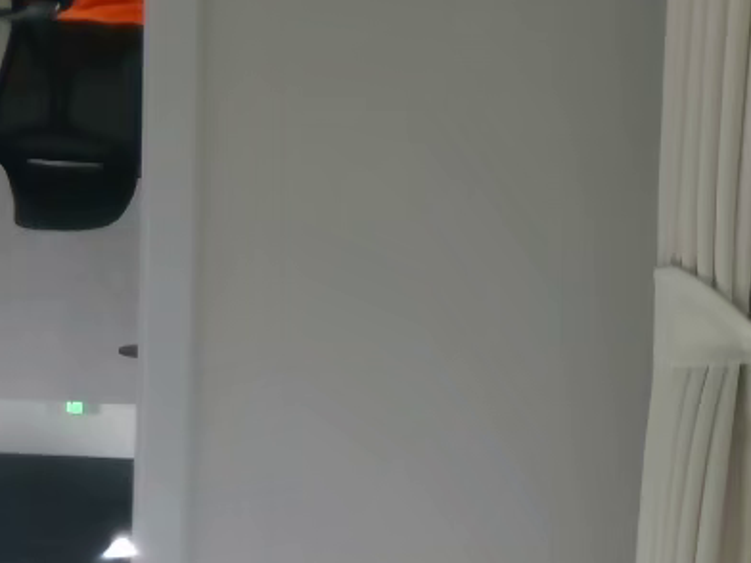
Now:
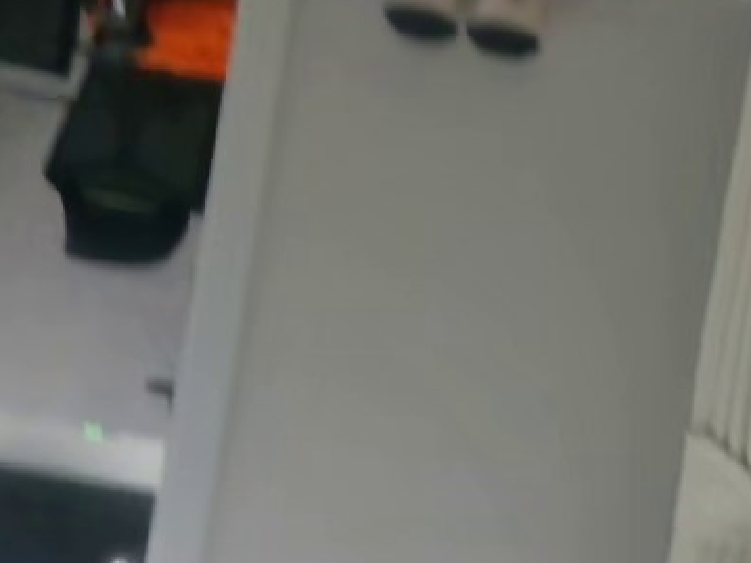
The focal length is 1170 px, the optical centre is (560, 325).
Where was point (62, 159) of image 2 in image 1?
out of view
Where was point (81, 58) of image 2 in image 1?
[2, 25]
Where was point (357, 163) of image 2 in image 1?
[290, 49]
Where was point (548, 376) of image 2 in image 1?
[512, 239]
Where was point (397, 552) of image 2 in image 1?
[387, 431]
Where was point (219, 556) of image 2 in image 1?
[211, 458]
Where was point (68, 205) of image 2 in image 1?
[11, 175]
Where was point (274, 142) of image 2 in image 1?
[203, 38]
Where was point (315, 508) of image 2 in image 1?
[299, 399]
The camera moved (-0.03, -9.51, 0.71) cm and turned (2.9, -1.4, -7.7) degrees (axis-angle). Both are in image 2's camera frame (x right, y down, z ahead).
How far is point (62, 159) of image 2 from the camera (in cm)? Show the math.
Match in image 1: out of view, so can't triangulate
Depth ≈ 283.8 cm
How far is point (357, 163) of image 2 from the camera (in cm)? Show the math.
Match in image 1: (290, 49)
Lens distortion: small
With the camera's turn undone = (290, 49) rotated by (-2.9, 1.4, 7.7) degrees = (357, 81)
Parallax in y = 81 − 163 = -82 px
Pixels from centre = 81 − 325 = -244 px
Depth = (focal length × move down − pixels from centre × move ahead) ÷ parallax = (1170 × (-9.51) − (-244) × 0.71) ÷ (-82) = (-11126.7 − (-173.24)) ÷ (-82) = -10953.46 ÷ (-82) = 133.6 cm
